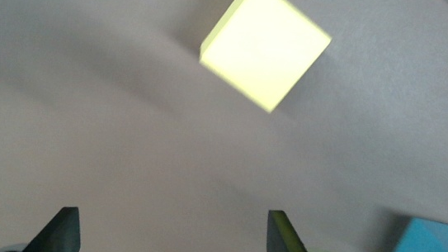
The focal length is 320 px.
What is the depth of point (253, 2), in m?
0.20
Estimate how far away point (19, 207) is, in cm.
32.3
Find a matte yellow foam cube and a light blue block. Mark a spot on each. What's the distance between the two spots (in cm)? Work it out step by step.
Matte yellow foam cube: at (263, 43), depth: about 20.3 cm
Light blue block: at (425, 250), depth: about 29.1 cm
Offset in the image plane: about 24.1 cm
Depth offset = 29.1 - 20.3 = 8.8 cm
Distance = sqrt(offset in the image plane^2 + depth offset^2) = sqrt(24.1^2 + 8.8^2) = 25.7 cm
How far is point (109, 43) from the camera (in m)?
0.27
